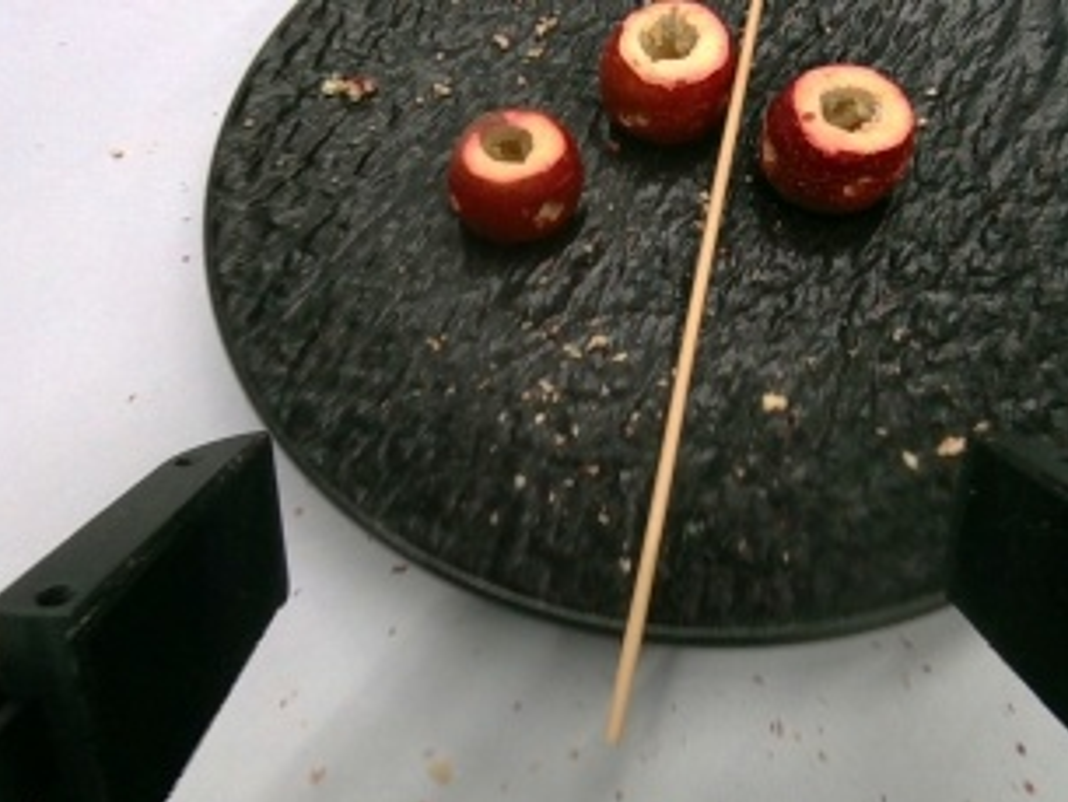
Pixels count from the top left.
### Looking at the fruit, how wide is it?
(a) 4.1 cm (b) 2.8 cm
(b) 2.8 cm

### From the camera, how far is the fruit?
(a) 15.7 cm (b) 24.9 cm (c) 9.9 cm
(a) 15.7 cm

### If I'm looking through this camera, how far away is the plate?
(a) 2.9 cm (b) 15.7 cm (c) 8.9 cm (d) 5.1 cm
(b) 15.7 cm

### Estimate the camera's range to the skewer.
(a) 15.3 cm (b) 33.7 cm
(a) 15.3 cm

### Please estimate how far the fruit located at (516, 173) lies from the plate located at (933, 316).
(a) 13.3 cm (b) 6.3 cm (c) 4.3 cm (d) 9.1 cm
(d) 9.1 cm

